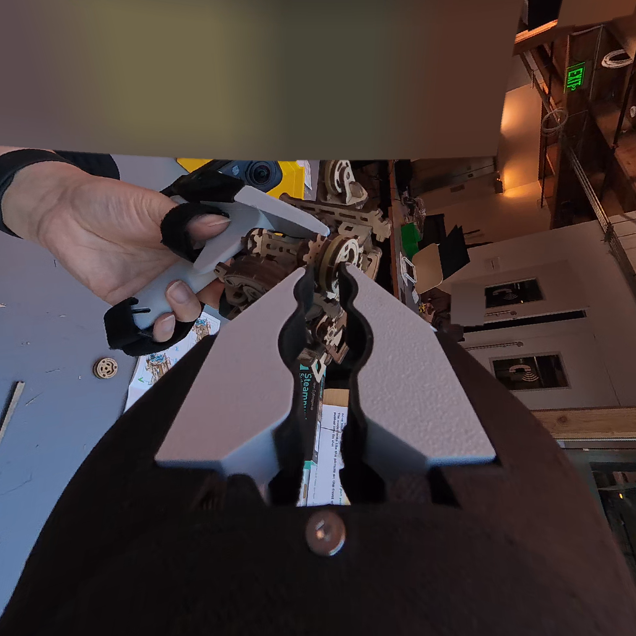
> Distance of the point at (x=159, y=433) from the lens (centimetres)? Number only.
7.2
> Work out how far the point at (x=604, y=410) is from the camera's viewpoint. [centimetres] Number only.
225.9
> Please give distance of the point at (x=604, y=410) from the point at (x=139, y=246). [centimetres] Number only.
296.7
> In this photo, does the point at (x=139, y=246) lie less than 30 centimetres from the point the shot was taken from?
yes
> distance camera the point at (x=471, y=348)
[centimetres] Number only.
476.2
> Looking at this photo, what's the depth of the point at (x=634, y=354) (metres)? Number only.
3.816
